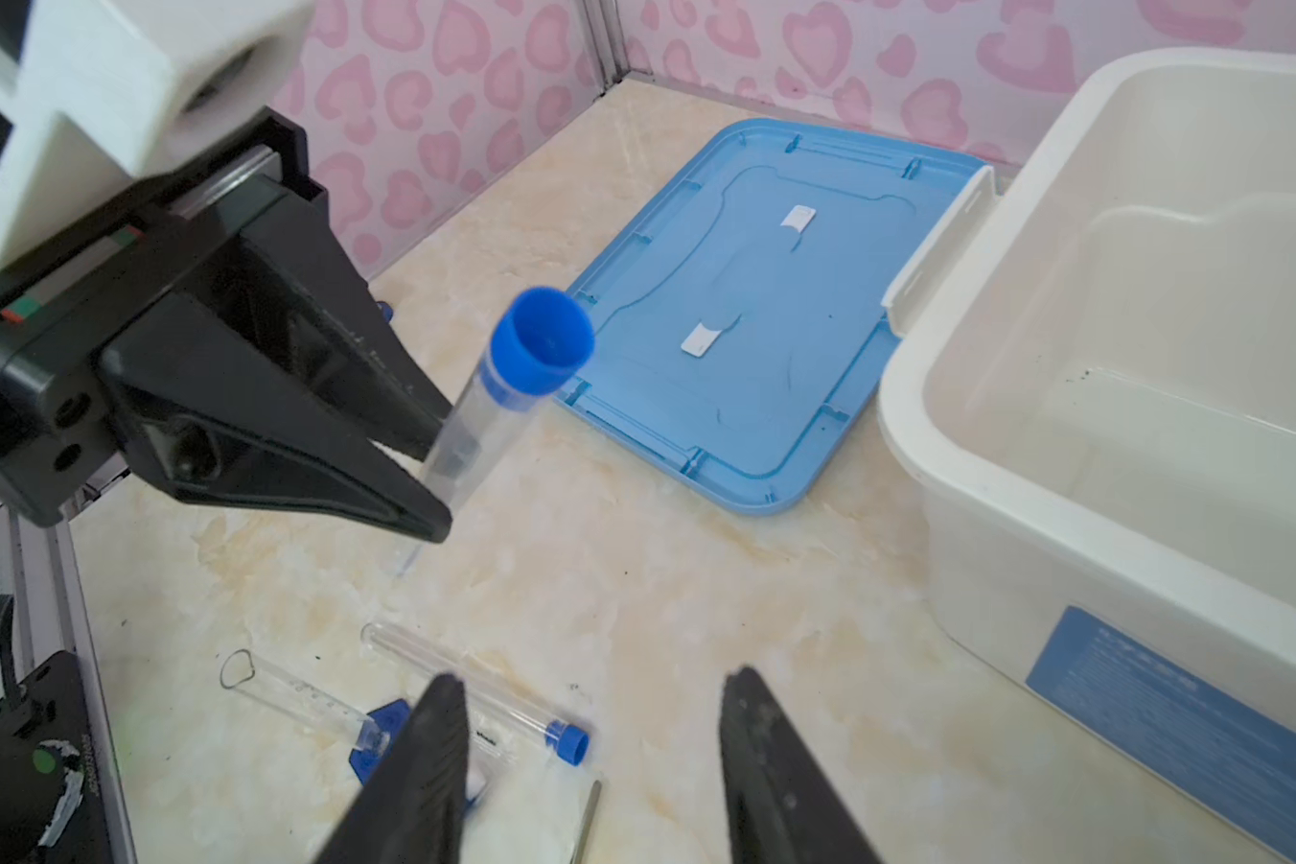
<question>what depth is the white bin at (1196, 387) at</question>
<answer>Approx. 34.4 centimeters.</answer>
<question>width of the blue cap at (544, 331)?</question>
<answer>Approx. 1.5 centimeters.</answer>
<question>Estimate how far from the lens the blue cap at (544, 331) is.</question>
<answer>Approx. 11.0 centimeters.</answer>
